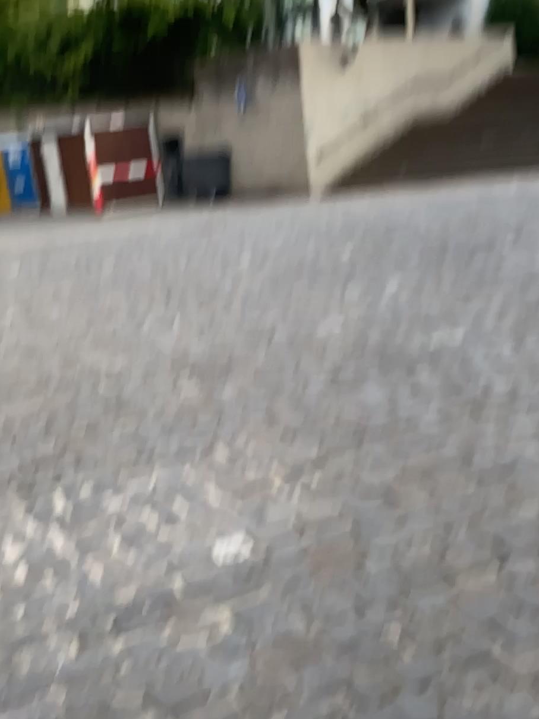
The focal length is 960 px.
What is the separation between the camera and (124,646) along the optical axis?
2645 millimetres

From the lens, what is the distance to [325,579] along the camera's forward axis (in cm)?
285

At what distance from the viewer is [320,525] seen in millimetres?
3218

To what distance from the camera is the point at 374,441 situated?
4100mm

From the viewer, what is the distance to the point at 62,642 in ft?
8.91

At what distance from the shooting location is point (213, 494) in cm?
365

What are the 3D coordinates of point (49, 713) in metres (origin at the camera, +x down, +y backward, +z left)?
(0.89, -2.39, 0.56)

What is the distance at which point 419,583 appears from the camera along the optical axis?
2753 mm

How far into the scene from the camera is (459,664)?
7.76ft

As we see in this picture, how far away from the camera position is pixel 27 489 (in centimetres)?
404
